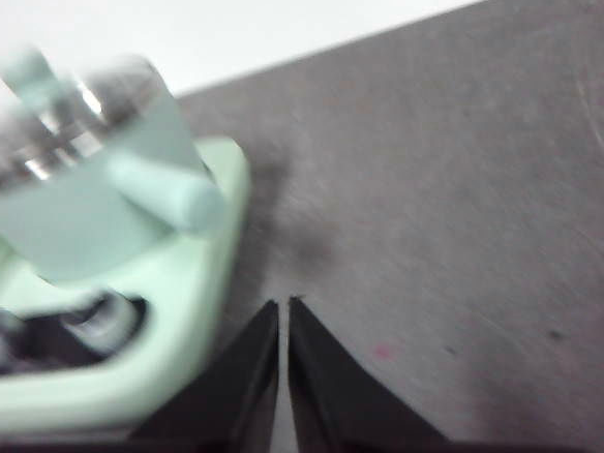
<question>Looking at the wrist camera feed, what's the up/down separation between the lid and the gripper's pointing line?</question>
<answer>up by 1.0 cm</answer>
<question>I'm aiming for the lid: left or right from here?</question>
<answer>left</answer>
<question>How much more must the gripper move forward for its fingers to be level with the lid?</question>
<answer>21.6 cm</answer>
